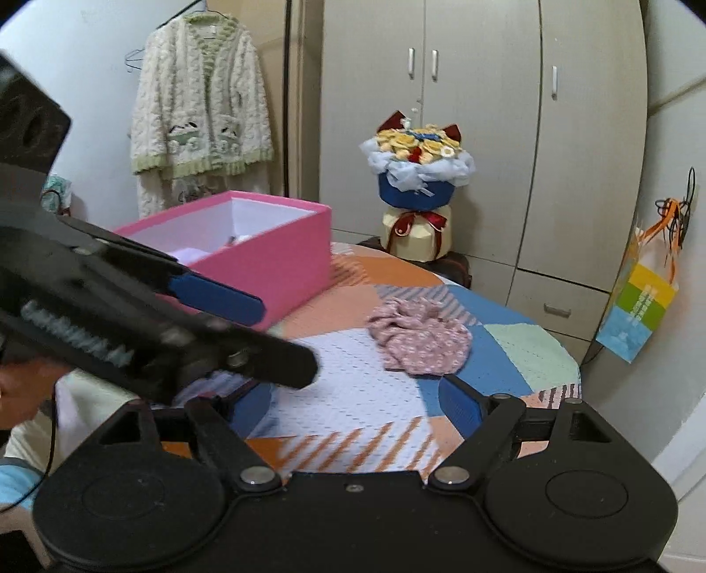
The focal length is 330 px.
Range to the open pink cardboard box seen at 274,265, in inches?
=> 13.2 in
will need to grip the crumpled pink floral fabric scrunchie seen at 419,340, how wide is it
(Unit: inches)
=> 4.1 in
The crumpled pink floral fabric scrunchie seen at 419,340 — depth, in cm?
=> 29.7 cm
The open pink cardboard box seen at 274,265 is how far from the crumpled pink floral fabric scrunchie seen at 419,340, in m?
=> 0.166 m
